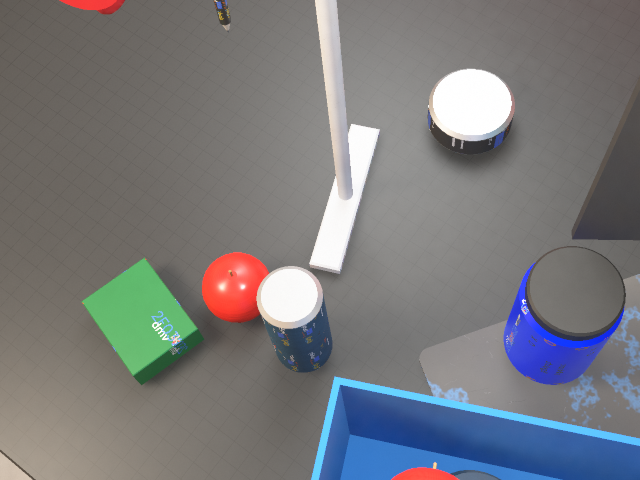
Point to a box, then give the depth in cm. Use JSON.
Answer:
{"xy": [142, 321], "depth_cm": 80.3}

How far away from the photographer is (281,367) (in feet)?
2.65

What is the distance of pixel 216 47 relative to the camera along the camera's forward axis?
964 millimetres

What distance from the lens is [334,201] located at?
0.86 meters

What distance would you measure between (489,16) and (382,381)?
0.42 meters

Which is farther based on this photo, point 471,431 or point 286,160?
point 286,160

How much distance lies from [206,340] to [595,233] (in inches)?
14.27

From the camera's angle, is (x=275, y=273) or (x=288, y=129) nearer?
(x=275, y=273)

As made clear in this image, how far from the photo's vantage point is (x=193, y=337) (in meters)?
0.81

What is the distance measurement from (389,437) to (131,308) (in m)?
0.26

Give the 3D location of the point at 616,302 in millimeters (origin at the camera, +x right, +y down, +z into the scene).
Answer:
(225, 48, 668)

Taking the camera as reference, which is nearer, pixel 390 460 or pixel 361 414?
pixel 361 414

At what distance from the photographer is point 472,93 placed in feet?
2.87

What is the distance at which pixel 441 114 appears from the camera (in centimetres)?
86.7

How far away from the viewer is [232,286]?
78.2 centimetres

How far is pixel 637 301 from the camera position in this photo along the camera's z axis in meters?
0.81

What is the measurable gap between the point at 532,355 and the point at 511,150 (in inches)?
9.59

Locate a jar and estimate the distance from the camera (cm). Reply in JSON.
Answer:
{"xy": [563, 314], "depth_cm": 66.7}

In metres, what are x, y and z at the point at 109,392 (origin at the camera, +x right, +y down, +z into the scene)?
(-0.194, 0.141, 0.811)
